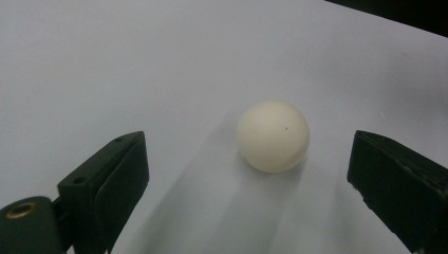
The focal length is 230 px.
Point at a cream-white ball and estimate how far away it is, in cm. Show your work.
Pixel: (273, 137)
Opposite edges: (237, 137), (309, 137)
Size in the image = 309 - 237 = 72 px
Real size ~ 3.7 cm
Distance from the camera = focal length * real size / size in the image = 230 * 3.7 / 72 = 11.8 cm
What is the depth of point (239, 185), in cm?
12.8
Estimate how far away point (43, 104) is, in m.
0.152
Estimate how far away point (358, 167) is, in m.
0.088
